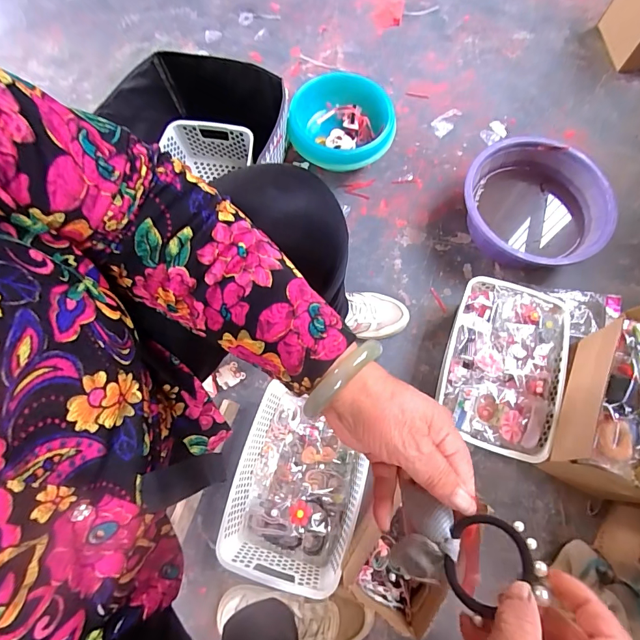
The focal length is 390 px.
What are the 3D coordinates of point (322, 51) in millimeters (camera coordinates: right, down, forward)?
(9, -762, 1082)

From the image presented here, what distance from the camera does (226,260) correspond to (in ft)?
0.914

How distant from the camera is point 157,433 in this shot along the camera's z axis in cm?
34.3

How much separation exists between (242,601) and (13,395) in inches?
22.95

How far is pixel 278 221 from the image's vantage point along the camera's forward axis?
1.153 feet

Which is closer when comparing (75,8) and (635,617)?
(635,617)

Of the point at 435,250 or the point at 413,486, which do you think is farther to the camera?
the point at 435,250

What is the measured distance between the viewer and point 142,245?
28.2 centimetres

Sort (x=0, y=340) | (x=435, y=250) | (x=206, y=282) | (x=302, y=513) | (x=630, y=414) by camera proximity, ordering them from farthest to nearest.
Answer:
1. (x=435, y=250)
2. (x=302, y=513)
3. (x=630, y=414)
4. (x=206, y=282)
5. (x=0, y=340)

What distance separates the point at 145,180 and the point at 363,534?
581 millimetres

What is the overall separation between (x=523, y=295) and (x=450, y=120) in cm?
52.1

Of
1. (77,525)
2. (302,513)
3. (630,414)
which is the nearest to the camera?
(77,525)

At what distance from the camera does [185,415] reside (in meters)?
0.424

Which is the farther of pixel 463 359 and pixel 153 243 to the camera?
pixel 463 359

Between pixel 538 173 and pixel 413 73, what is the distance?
1.438 feet

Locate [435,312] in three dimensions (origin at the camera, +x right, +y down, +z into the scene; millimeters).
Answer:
(242, -16, 800)

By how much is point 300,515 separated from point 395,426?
49.8cm

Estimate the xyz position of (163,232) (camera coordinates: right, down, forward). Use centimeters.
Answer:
(-11.2, -6.3, 27.8)

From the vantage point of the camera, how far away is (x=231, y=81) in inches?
33.08

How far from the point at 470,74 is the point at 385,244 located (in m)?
0.539

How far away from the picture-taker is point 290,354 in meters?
0.267

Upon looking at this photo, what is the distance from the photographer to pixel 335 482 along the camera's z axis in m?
0.686

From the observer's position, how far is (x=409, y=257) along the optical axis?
85.7cm
